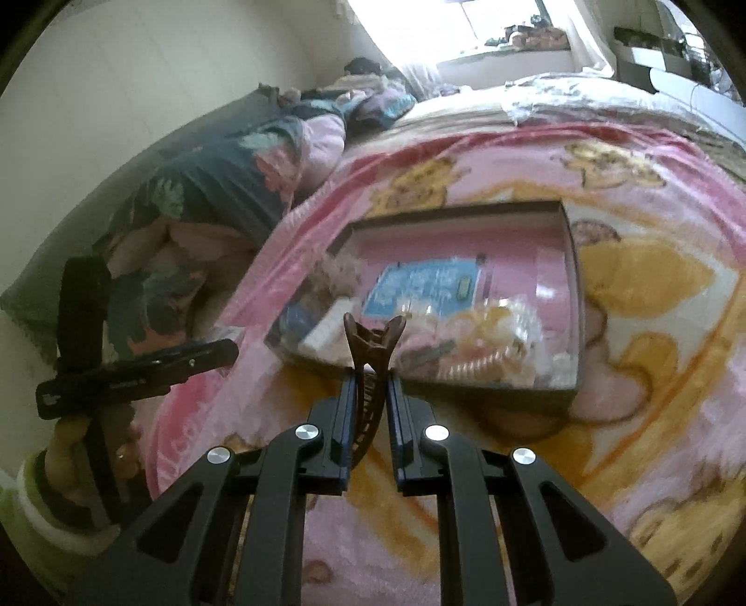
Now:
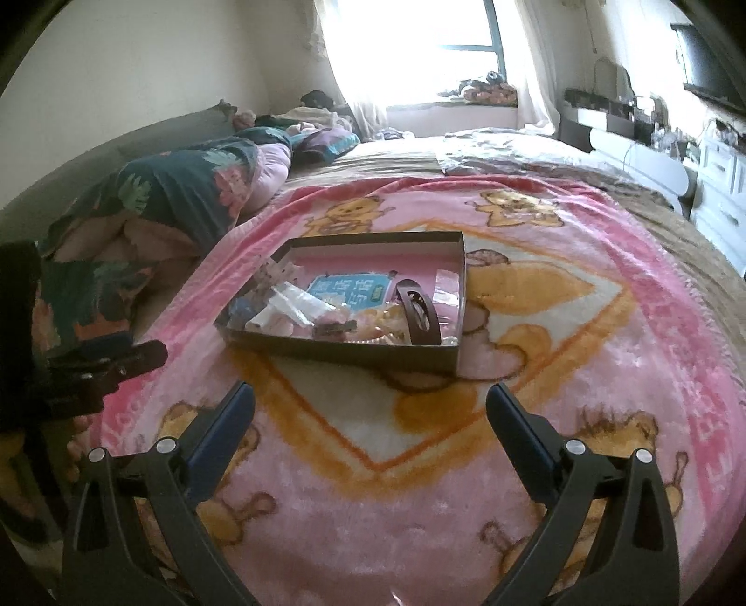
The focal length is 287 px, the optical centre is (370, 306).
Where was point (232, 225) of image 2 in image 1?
[286, 210]
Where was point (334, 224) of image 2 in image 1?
[403, 195]
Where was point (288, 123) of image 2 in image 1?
[337, 93]
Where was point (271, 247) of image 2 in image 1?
[332, 230]
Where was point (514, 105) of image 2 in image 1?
[566, 48]
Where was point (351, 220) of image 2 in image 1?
[423, 188]
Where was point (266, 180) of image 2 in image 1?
[319, 154]
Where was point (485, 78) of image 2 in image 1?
[530, 22]
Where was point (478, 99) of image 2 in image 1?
[529, 45]
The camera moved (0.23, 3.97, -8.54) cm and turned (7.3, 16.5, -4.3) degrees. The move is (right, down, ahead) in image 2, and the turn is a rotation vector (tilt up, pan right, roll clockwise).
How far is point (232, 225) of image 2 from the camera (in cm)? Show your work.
Same point in image 1: (286, 210)
Lens distortion: too large to triangulate
Depth ≈ 62.2 cm
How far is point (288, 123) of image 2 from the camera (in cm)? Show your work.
Same point in image 1: (337, 93)
Lens distortion: too large to triangulate
Depth ≈ 185.7 cm
